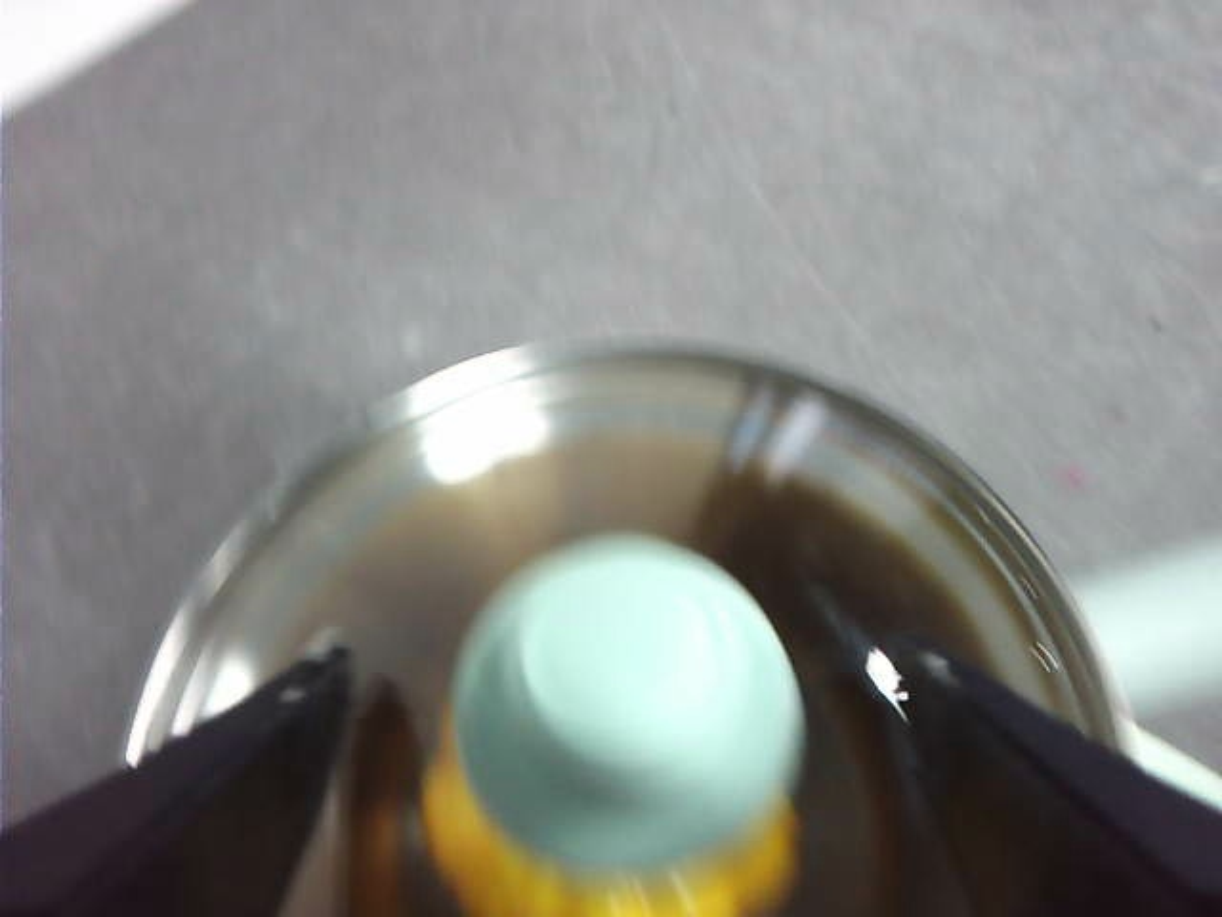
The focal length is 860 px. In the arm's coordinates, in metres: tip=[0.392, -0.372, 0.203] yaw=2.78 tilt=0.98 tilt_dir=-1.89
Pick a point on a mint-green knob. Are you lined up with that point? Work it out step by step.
Mint-green knob: at (627, 698)
Going straight down, the gripper lands at: (632, 668)
Offset right in the image ~ 0.000 m
Offset up in the image ~ -0.012 m
Image right, in the arm's axes = (cos(yaw), sin(yaw)) = (cos(2.78), sin(2.78)) = (-0.935, 0.354)
Image up, in the arm's axes = (-sin(yaw), cos(yaw)) = (-0.354, -0.935)
Move = offset right * image right + offset up * image up = 0.000 * (-0.935, 0.354) + (-0.012) * (-0.354, -0.935) = (0.004, 0.011) m
New position = tip + move = (0.392, -0.372) + (0.004, 0.011) = (0.396, -0.361) m
Length of the move = sqrt(0.004**2 + 0.011**2) = 0.012 m
Lined up (within 0.02 m)? 0.012 < 0.02, so yes
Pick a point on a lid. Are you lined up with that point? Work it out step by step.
Lid: at (571, 457)
Going straight down, the gripper lands at: (632, 668)
Offset right in the image ~ -0.015 m
Offset up in the image ~ 0.059 m
Image right, in the arm's axes = (cos(yaw), sin(yaw)) = (cos(2.78), sin(2.78)) = (-0.935, 0.354)
Image up, in the arm's axes = (-sin(yaw), cos(yaw)) = (-0.354, -0.935)
Move = offset right * image right + offset up * image up = -0.015 * (-0.935, 0.354) + 0.059 * (-0.354, -0.935) = (-0.007, -0.060) m
New position = tip + move = (0.392, -0.372) + (-0.007, -0.060) = (0.385, -0.432) m
Length of the move = sqrt((-0.007)**2 + (-0.060)**2) = 0.060 m
Lined up (within 0.02 m)? 0.060 >= 0.02, so no
